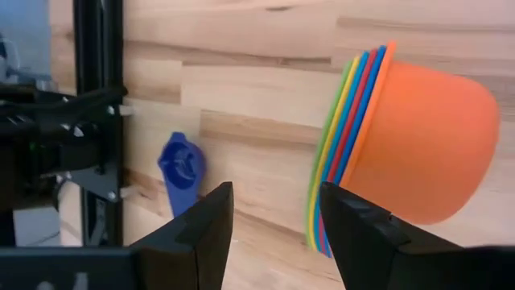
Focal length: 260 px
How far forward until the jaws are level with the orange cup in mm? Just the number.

16

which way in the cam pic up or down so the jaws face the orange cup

up

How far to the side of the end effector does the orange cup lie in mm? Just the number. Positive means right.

67

